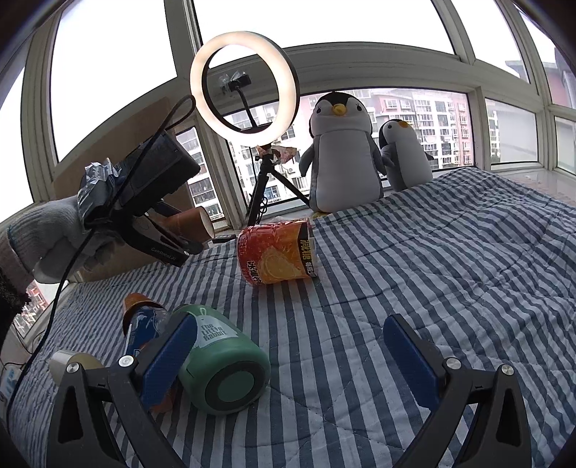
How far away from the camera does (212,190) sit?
1.912 ft

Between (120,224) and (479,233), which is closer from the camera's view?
(120,224)

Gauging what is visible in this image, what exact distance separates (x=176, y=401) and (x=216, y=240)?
427 millimetres

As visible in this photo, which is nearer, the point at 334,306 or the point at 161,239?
the point at 161,239

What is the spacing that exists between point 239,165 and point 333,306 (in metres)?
0.472

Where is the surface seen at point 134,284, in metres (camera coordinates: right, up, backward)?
(-0.356, -0.110, -0.421)

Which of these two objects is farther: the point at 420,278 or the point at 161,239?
the point at 420,278

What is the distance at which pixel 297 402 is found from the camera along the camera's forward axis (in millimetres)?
148

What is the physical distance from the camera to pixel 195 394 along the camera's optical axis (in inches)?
4.82

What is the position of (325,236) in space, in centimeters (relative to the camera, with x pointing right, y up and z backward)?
(6.8, -0.5, -40.1)

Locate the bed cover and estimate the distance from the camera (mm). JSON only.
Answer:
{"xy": [415, 259], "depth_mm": 272}

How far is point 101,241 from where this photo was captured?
0.152 metres

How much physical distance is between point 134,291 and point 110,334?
0.130 metres

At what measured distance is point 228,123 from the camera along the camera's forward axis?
44.9 cm

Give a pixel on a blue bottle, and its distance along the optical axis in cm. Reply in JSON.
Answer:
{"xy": [143, 324], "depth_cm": 19.7}

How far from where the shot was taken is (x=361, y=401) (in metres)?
0.133

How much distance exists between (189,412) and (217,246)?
37.3 cm

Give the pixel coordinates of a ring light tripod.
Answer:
(263, 179)

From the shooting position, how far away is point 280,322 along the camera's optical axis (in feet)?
0.805

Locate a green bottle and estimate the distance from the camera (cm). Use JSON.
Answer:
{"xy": [219, 364], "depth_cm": 13.3}

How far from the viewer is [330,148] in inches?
18.35
